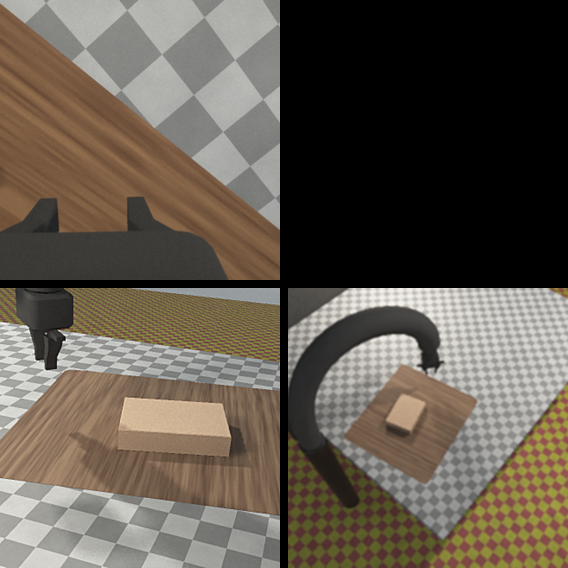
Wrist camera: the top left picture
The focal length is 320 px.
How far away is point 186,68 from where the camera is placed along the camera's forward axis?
0.605ft

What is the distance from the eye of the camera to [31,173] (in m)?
0.189

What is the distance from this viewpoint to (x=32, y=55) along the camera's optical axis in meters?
0.171

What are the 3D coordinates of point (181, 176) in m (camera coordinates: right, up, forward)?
(0.026, -0.023, 0.202)

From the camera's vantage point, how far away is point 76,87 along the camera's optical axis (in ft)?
0.586

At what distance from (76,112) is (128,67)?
0.039 meters

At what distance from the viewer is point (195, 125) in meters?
0.195

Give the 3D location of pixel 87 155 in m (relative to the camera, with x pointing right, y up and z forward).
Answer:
(-0.031, -0.009, 0.190)

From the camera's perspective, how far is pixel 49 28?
16.9 centimetres

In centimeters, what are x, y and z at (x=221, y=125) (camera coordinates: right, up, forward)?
(4.8, 0.9, 19.7)

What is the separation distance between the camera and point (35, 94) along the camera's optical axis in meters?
0.177

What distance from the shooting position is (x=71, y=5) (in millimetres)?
167

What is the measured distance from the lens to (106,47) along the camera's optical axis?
175 mm
